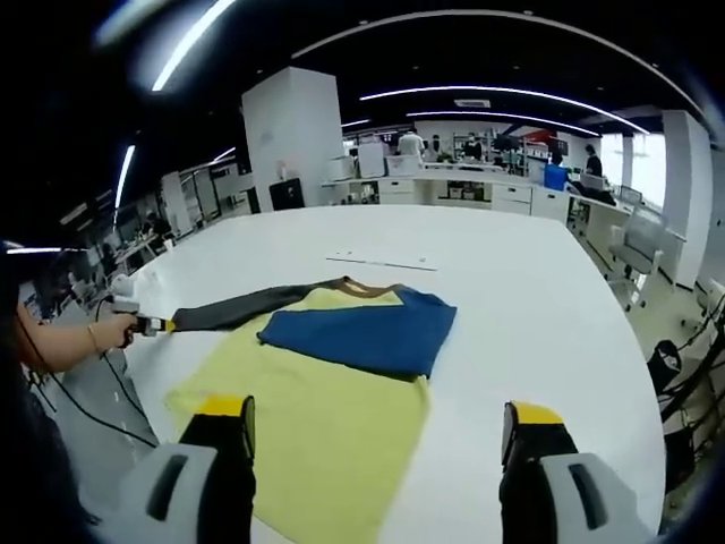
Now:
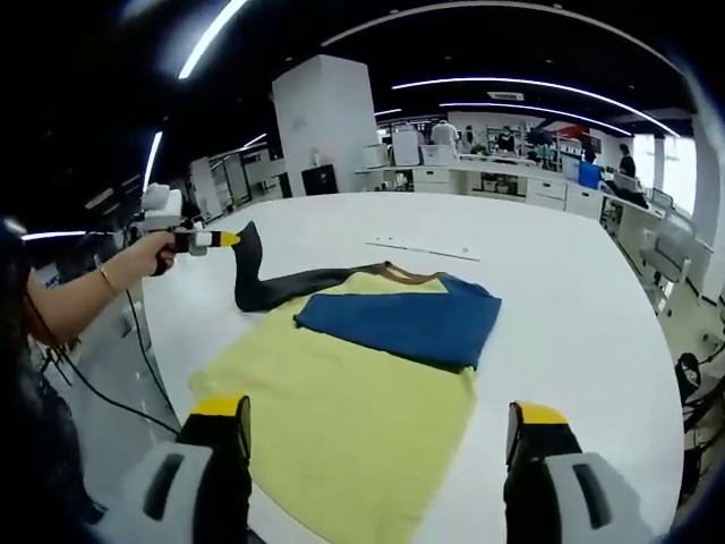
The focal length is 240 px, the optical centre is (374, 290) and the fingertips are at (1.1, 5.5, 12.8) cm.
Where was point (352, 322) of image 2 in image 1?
[312, 337]
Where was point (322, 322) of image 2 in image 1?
[283, 338]
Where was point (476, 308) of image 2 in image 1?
[430, 318]
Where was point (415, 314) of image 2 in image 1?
[371, 327]
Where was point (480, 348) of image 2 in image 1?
[434, 357]
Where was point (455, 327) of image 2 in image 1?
[409, 338]
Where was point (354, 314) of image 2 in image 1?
[313, 329]
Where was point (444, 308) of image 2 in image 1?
[399, 320]
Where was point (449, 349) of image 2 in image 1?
[403, 359]
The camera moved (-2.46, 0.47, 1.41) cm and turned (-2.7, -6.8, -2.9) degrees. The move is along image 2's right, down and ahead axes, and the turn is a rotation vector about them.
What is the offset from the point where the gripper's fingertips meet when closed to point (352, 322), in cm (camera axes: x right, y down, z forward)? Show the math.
Same point in image 1: (312, 337)
Lens distortion: too large to triangulate
Estimated depth: about 35.2 cm
Right of the camera = (x - centre x) * depth / focal length = (352 - 374) * 35.2 / 240 = -3.2 cm
Down from the camera = (y - centre y) * depth / focal length = (322 - 290) * 35.2 / 240 = 4.7 cm
Offset = (right, down, depth) - fingertips = (-3.2, 4.7, 35.2) - (1.1, 5.5, 12.8) = (-4.3, -0.8, 22.4) cm
Would closing now pinch that exact spot? no
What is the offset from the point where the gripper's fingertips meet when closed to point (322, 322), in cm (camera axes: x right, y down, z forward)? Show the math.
Same point in image 1: (283, 338)
Lens distortion: small
Without the rotation = (283, 338) rotated by (2.7, 6.8, 2.9) degrees = (313, 321)
Parallax in x = 313 - 322 = -9 px, too small to triangulate
Estimated depth: about 36.1 cm
Right of the camera: about -8.0 cm
Down from the camera: about 4.9 cm
Offset = (right, down, depth) - fingertips = (-8.0, 4.9, 36.1) - (1.1, 5.5, 12.8) = (-9.1, -0.6, 23.3) cm
Would closing now pinch that exact spot? no
